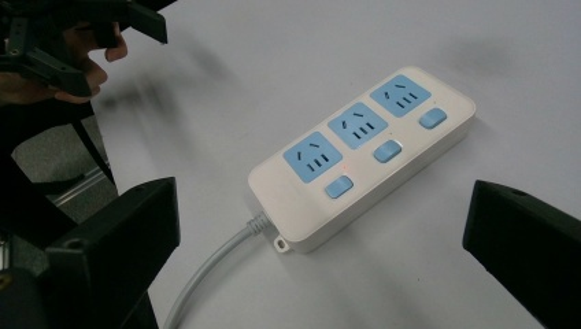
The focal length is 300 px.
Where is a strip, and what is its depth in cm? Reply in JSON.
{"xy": [363, 155], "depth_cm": 20.9}
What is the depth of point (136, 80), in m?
0.392
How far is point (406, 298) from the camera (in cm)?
18.3
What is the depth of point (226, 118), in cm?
30.7
